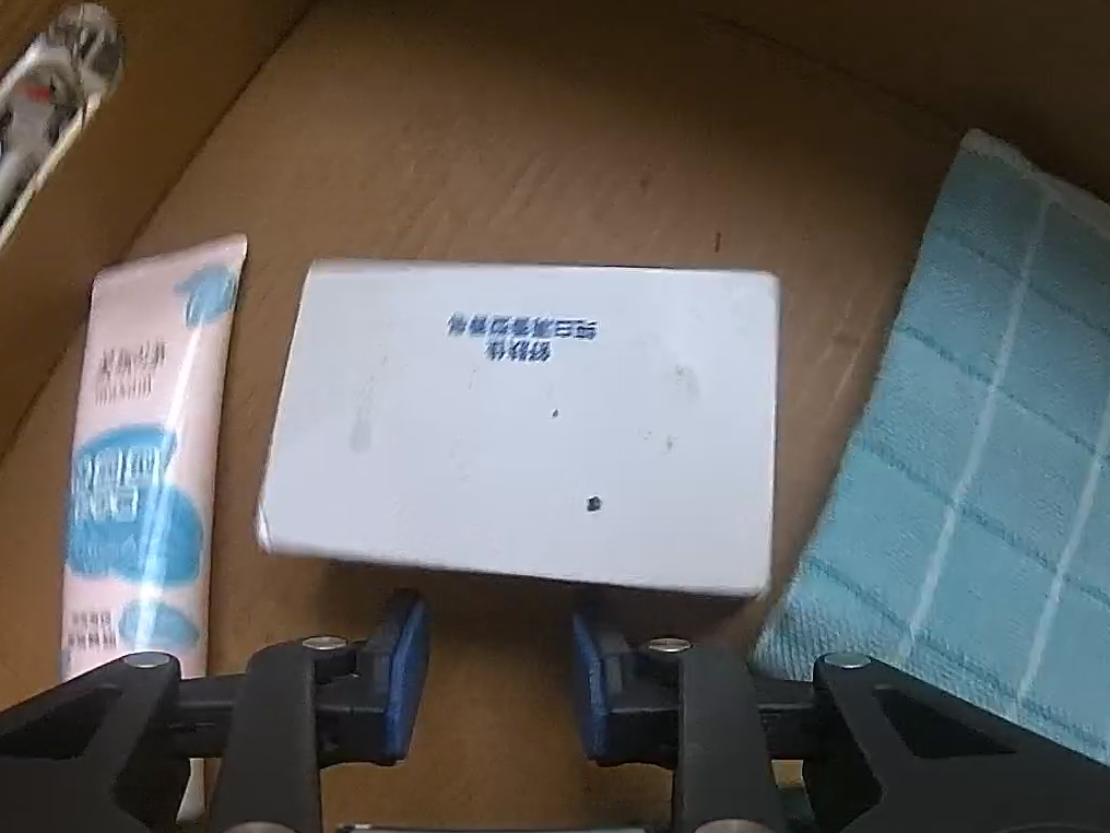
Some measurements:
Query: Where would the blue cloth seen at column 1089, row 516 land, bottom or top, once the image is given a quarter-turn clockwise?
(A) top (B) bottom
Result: (B)
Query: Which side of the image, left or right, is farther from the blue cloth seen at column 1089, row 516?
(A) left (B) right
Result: (A)
